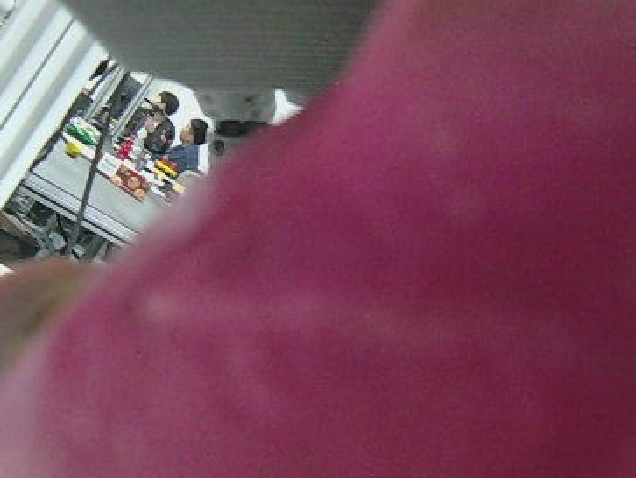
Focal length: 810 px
<question>please estimate depth for pixel (209, 382)
[millimeters]</question>
<answer>76 mm, roughly.</answer>
<question>distance from camera to pixel (347, 153), in millimeters?</question>
<answer>Depth: 83 mm.</answer>
<question>Estimate the distance from the camera to pixel (514, 14). [millimeters]</question>
<answer>Its depth is about 78 mm.</answer>
<question>What depth would a depth sensor at the camera report for pixel (128, 9), in millimeters?</question>
<answer>It's about 90 mm away.</answer>
